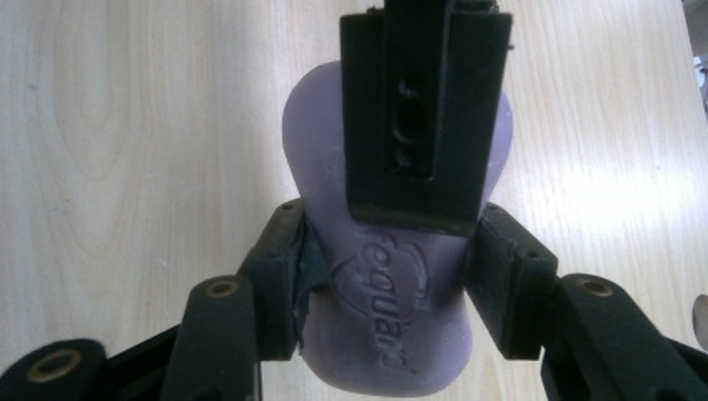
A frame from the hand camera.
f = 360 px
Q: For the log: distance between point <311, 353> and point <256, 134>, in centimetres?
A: roughly 11.9 cm
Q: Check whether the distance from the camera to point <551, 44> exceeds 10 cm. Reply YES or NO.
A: YES
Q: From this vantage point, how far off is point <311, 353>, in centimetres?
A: 8.4 cm from the camera.
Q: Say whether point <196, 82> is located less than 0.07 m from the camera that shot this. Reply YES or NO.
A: NO
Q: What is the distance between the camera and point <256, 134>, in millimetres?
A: About 175 mm from the camera.
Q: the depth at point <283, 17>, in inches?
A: It's 7.3 in away.
